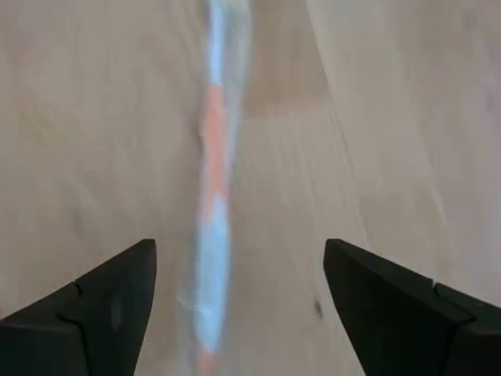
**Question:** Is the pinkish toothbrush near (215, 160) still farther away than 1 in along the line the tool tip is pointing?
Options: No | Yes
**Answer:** Yes

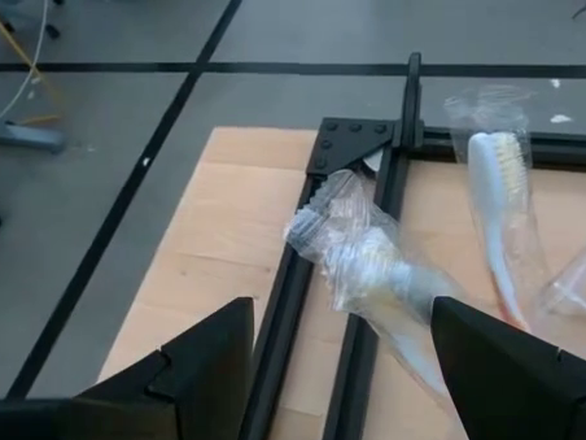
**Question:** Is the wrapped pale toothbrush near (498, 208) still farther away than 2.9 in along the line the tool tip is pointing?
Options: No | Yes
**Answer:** No

